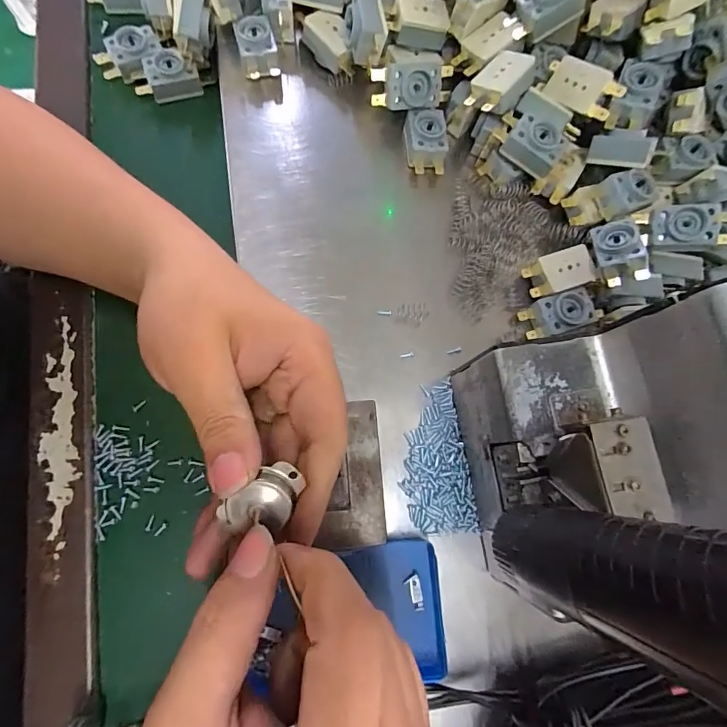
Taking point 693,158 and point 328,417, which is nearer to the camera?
point 328,417

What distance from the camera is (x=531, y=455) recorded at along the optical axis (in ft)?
0.635

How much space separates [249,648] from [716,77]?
0.398 m

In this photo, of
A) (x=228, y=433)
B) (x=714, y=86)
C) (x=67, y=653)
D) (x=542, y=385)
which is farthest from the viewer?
(x=714, y=86)

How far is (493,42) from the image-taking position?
29.5cm

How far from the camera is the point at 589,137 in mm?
295

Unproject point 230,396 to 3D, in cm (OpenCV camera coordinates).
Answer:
(-5.1, 1.2, 16.1)

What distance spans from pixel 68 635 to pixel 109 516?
0.216 ft

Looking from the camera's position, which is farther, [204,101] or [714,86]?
[204,101]

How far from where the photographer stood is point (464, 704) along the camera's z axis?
0.749 feet

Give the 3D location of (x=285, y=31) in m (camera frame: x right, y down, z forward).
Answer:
(-0.059, -0.252, 0.320)

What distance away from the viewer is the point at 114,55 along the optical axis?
319 mm

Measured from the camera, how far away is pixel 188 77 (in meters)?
0.320

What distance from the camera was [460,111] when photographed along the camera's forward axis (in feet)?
1.001

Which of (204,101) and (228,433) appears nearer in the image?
(228,433)

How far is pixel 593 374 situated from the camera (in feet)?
0.670

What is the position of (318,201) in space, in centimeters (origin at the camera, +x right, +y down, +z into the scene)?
(-3.2, -11.6, 30.1)

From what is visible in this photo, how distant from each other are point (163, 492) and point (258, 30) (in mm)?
326

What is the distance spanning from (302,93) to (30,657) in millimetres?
407

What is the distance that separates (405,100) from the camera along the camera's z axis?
0.298 metres

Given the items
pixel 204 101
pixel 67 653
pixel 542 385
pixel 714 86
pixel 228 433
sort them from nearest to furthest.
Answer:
pixel 228 433, pixel 542 385, pixel 67 653, pixel 714 86, pixel 204 101

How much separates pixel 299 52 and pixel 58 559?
1.290ft

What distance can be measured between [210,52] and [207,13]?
0.023m
